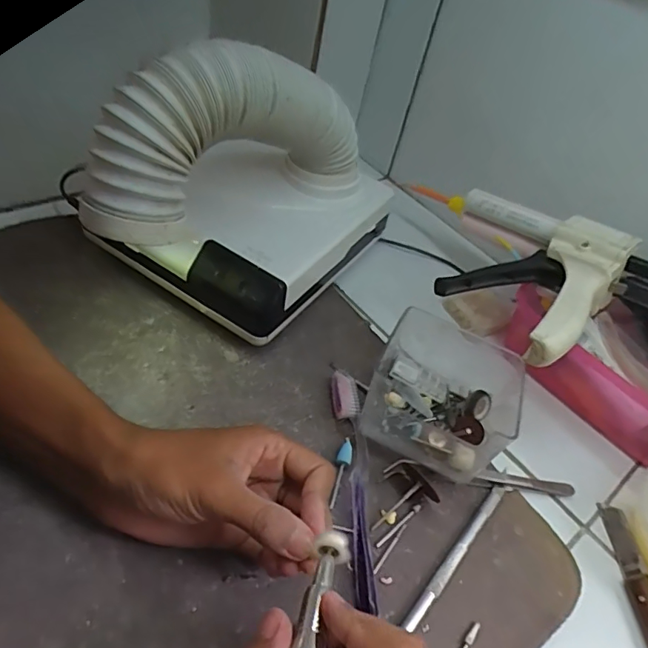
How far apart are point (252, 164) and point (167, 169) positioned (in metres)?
0.156

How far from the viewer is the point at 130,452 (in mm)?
261

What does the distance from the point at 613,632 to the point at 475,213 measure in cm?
33.4

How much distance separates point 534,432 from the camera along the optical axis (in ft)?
1.283

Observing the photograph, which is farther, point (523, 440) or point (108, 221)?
point (523, 440)

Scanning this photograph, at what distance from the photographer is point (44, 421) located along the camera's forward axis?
283 mm

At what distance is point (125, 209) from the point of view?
302 mm

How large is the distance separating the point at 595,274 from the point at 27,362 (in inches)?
15.33

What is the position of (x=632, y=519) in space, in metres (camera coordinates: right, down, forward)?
(0.216, 0.137, 0.350)

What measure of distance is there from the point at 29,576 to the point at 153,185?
228 millimetres

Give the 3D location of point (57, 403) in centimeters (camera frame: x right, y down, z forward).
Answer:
(-15.2, 4.5, 28.8)

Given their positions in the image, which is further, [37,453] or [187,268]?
[187,268]

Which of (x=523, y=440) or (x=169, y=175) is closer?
(x=169, y=175)

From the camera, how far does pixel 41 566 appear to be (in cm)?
27.6

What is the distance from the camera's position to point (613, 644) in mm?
298

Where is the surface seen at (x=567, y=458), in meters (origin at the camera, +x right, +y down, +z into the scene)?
(0.188, 0.103, 0.386)

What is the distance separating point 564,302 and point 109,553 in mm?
337

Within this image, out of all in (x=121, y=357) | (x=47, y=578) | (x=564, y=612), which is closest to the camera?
(x=47, y=578)

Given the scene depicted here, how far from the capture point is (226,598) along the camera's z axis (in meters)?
0.282

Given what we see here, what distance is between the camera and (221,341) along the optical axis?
400 mm

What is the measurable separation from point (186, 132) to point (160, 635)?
0.281 meters

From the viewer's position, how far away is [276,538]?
249mm

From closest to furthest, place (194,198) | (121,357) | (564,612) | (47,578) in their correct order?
(47,578)
(564,612)
(121,357)
(194,198)
